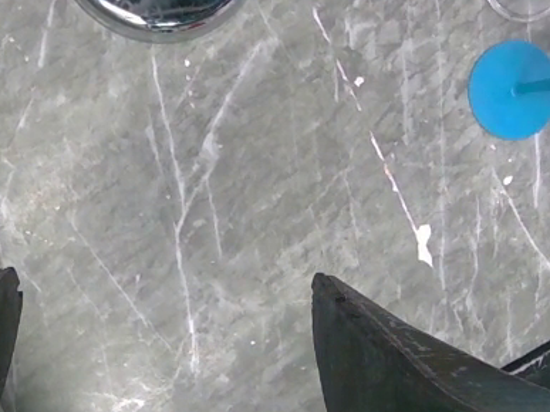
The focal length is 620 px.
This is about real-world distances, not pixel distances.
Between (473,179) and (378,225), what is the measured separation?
8.4 cm

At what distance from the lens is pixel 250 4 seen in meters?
0.443

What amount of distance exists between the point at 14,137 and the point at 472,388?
1.275ft

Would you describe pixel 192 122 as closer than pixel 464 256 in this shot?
Yes

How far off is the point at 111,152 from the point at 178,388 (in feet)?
0.591

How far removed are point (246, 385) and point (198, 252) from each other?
10.8cm

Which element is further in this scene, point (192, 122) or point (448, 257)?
point (448, 257)

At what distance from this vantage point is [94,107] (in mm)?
418

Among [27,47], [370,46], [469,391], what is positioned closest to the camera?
[469,391]

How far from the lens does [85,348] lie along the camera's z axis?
1.403 feet

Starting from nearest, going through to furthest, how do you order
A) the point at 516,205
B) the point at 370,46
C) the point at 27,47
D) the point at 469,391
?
the point at 469,391
the point at 27,47
the point at 370,46
the point at 516,205

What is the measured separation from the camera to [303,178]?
46.2 centimetres

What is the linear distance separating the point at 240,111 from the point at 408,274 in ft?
0.590

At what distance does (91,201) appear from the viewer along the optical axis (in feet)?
1.385

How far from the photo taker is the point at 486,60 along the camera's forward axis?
491 millimetres

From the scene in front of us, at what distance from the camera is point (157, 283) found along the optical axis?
438 millimetres

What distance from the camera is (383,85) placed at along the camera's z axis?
1.552ft

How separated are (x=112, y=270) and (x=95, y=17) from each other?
0.177 m

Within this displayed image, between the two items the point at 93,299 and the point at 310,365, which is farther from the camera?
the point at 310,365

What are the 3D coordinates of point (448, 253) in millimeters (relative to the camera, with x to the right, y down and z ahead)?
(131, 37, 496)

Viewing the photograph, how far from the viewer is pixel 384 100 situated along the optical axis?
0.474 meters

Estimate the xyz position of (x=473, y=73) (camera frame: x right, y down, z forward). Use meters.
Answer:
(0.148, -0.100, 0.489)

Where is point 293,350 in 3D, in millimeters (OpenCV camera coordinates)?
(13, 109, 469)
